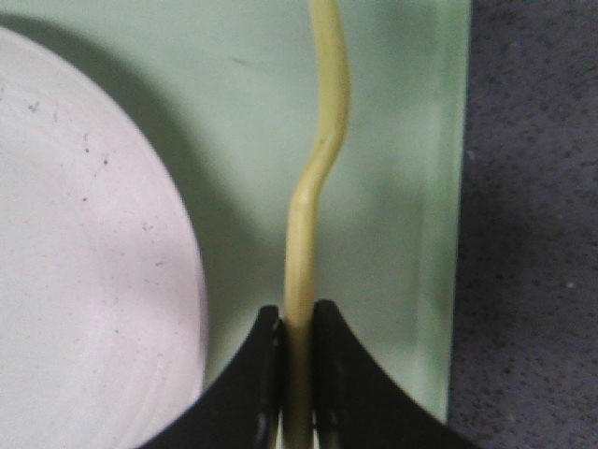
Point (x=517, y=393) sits 18.0 centimetres from the camera.
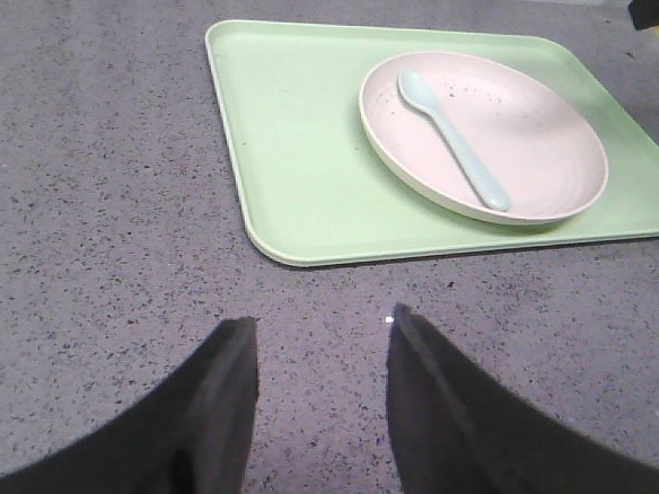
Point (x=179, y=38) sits 46.7 centimetres from the camera.
